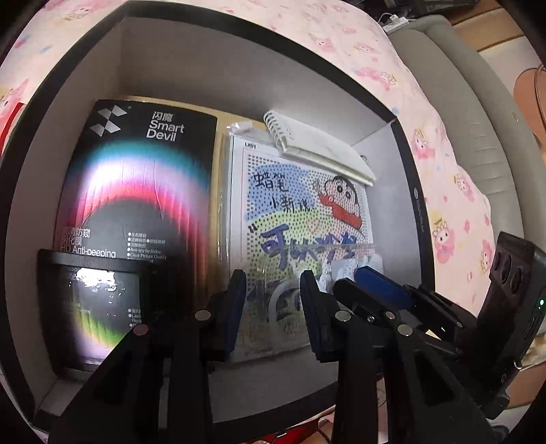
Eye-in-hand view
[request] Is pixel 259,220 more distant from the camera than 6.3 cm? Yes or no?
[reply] Yes
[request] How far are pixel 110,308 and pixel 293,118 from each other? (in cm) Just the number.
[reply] 23
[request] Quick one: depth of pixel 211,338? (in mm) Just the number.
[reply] 72
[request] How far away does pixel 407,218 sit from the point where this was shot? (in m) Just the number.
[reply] 0.20
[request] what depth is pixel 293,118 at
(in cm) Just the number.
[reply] 20
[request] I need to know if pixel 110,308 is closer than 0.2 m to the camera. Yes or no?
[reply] Yes
